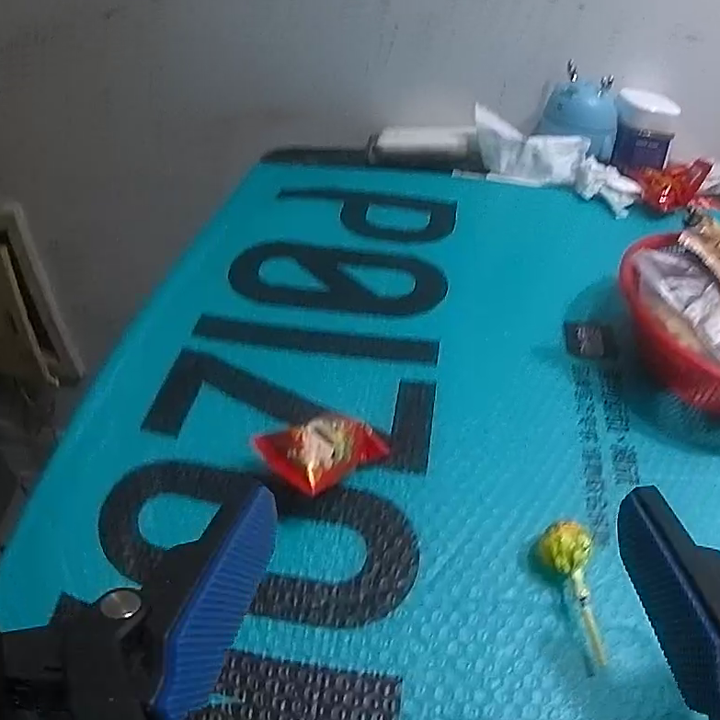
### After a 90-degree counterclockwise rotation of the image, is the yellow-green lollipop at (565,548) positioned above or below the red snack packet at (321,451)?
above

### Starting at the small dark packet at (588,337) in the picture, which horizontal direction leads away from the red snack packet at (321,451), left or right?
right

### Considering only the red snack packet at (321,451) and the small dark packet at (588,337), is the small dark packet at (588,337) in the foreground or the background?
the background

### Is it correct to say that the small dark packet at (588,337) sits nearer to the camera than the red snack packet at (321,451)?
no

